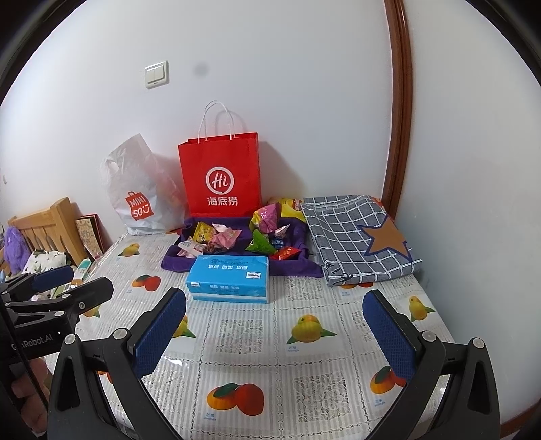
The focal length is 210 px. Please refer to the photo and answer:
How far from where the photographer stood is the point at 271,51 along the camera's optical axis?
45.6cm

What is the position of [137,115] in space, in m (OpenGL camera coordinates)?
(-0.477, 0.398, -0.523)

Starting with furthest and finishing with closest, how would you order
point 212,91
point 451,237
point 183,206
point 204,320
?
point 183,206
point 212,91
point 451,237
point 204,320

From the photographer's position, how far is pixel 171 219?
604 mm

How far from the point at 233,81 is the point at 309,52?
0.252 meters

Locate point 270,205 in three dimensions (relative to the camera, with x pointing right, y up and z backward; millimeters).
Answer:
(-10, 60, -509)

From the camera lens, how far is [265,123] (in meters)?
0.584

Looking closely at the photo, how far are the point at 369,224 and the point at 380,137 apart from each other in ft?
1.035

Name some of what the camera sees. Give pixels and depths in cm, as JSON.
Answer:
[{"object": "purple fabric tray", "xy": [172, 262], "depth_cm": 44.9}, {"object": "white plastic shopping bag", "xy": [138, 193], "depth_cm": 51.9}, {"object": "red paper bag", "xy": [221, 176], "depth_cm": 55.9}, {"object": "blue tissue pack", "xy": [230, 282], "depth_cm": 36.1}, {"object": "folded checked cloth", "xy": [355, 237], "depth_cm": 54.0}]

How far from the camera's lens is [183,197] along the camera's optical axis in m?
0.649

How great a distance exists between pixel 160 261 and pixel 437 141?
32.71 inches

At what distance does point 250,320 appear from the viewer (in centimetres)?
35.3

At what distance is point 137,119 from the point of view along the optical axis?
53.1 cm

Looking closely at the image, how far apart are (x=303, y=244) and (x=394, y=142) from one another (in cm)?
48.4

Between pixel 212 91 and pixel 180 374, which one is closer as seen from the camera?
pixel 180 374

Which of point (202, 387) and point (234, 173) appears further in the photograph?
point (234, 173)

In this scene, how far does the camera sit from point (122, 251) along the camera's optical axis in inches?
20.32

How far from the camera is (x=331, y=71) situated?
48.9cm
